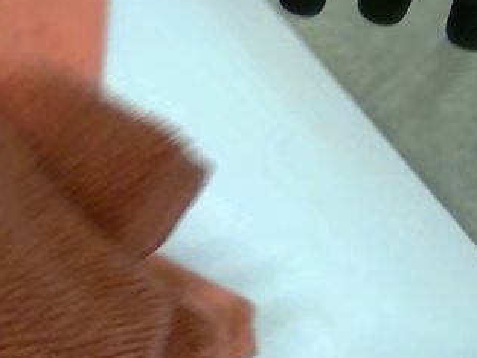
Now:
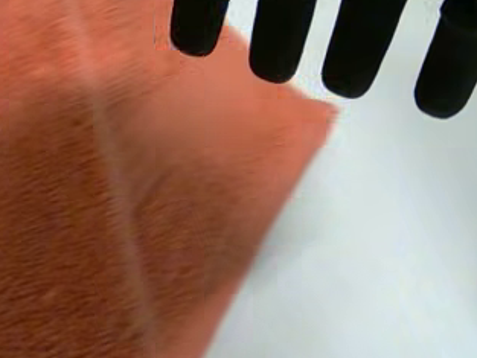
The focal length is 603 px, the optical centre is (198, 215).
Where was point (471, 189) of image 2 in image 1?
out of view
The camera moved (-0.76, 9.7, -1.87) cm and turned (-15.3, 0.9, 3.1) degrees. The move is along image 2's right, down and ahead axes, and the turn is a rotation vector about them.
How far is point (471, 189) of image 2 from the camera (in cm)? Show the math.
In image 1: out of view, so can't triangulate
Depth ≈ 37.8 cm
